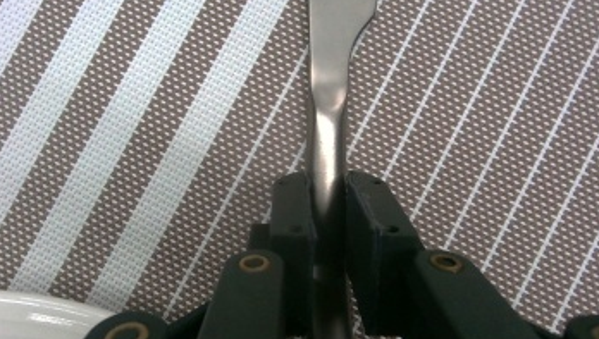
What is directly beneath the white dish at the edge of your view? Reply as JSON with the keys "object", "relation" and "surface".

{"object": "white dish", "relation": "on", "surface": "striped woven mat"}

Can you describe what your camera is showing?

Black gripper fingers are closed around the handle of a metal knife over a brown and white striped woven mat, with part of a white dish in the lower left corner.

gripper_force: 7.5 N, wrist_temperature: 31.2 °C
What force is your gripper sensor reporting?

Your gripper force sensor reads 7.5 N.

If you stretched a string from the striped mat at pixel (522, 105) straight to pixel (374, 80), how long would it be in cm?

about 4.6 cm

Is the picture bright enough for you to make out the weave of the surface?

Yes, the lighting is bright enough to show the weave clearly.

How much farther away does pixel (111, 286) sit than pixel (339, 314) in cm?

about 2.1 cm

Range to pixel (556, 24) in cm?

about 11.9 cm

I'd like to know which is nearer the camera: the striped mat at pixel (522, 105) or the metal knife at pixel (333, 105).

the metal knife

